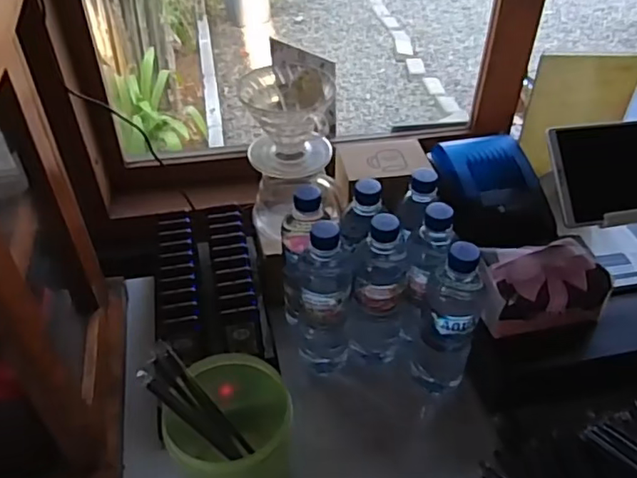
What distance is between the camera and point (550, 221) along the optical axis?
723 millimetres

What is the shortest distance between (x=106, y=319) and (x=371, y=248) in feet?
1.18

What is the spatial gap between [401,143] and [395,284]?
0.738 ft

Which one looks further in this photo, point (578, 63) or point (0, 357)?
point (578, 63)

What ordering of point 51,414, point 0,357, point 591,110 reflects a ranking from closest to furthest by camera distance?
point 0,357
point 51,414
point 591,110

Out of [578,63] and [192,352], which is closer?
[192,352]

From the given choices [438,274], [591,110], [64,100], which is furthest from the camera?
[591,110]

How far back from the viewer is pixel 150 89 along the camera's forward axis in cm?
275.3

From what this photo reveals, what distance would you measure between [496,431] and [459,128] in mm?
543

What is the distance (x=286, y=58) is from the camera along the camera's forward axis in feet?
3.17

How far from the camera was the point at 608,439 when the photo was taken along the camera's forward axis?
0.61 m

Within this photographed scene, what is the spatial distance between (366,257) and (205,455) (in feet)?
0.85

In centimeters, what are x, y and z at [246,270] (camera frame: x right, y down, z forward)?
(-9.0, 4.0, 72.1)

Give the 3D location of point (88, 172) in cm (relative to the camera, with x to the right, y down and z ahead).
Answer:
(-31.6, -9.2, 80.5)

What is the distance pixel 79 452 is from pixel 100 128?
1.490 feet

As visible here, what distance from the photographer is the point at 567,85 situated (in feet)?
2.59

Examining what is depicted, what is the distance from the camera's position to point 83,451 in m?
0.59

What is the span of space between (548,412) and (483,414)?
73 mm

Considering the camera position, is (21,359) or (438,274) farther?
(438,274)

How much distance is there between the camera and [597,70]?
2.527 feet

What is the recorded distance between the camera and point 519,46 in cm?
88.6

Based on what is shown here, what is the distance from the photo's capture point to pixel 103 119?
83.8 cm

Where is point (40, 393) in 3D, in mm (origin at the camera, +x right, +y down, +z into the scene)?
(-246, 137, 520)
